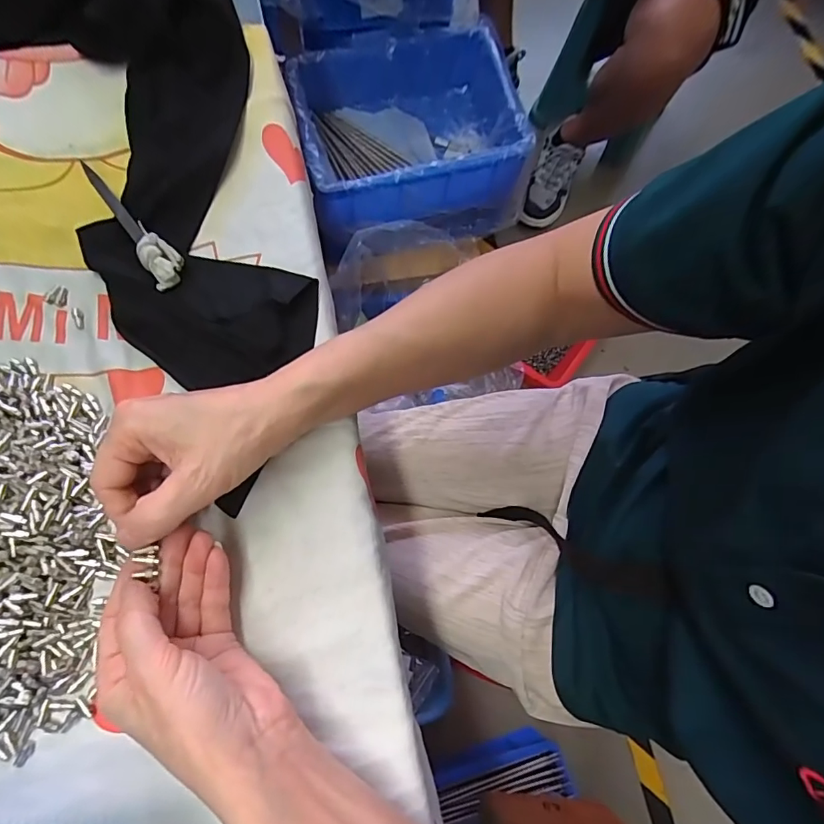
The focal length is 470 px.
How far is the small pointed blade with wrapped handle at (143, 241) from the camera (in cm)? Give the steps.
Opposite edges: (85, 164), (170, 289)
True size: about 9.8 cm
Size in pixels = sqrt((170 - 85)^2 + (289 - 164)^2) = 151 px
Depth = focal length * true size / size in pixels = 470 * 9.8 / 151 = 30.5 cm
